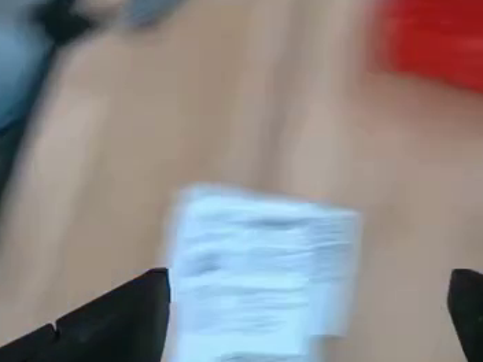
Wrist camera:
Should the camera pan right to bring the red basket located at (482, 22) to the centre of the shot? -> yes
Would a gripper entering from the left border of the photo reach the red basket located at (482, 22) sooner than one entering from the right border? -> no
